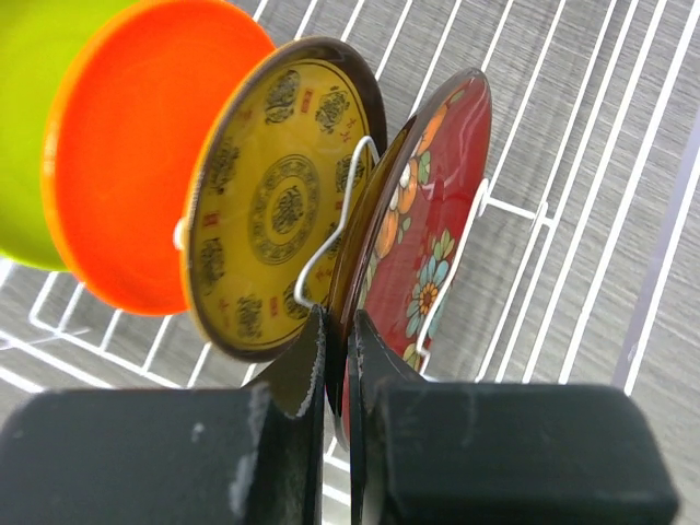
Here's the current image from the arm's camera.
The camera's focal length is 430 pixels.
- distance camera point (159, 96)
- It's 0.179m away.
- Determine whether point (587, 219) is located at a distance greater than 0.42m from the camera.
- no
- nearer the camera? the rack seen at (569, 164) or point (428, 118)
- That would be point (428, 118).
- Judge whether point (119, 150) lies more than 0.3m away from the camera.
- no
